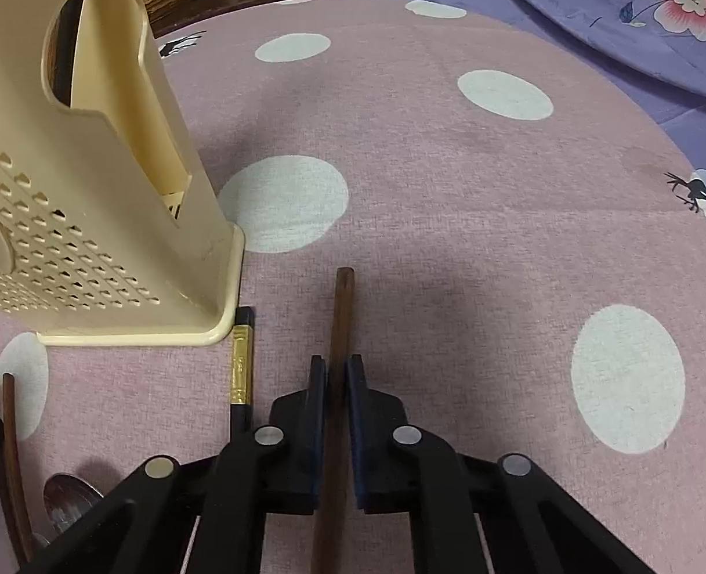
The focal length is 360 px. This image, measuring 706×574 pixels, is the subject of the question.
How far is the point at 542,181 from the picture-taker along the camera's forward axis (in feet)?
0.56

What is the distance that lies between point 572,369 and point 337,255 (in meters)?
0.11

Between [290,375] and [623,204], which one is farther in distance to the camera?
[623,204]

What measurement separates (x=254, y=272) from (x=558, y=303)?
0.14 m

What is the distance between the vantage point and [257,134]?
0.677ft

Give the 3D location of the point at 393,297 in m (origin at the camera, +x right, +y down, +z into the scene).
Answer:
(0.017, 0.004, 0.146)

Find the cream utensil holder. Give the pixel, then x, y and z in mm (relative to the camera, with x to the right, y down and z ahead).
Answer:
(44, 224), at (-80, -15, 66)

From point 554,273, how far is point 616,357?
4.9 cm

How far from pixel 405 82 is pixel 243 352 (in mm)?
210

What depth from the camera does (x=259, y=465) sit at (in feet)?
0.23

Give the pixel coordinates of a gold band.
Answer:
(241, 364)

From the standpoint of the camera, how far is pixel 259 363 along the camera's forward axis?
0.14m

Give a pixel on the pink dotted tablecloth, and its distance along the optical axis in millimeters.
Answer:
(450,190), 171 millimeters

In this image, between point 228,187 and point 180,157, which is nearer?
point 180,157

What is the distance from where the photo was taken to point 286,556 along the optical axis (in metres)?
0.10

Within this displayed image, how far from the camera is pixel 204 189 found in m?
0.13

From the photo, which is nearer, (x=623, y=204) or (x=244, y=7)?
(x=623, y=204)

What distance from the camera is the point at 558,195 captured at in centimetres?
16.6

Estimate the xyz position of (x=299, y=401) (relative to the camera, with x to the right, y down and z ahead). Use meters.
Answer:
(-0.015, 0.033, 0.098)

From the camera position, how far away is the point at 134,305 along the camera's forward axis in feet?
0.37
